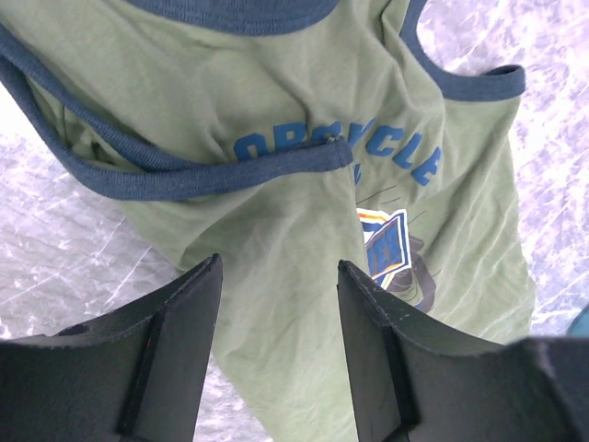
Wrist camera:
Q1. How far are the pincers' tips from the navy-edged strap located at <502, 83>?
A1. I'd put it at 203 millimetres.

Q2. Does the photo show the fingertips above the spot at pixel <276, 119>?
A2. No.

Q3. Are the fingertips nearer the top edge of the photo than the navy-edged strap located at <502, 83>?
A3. No.

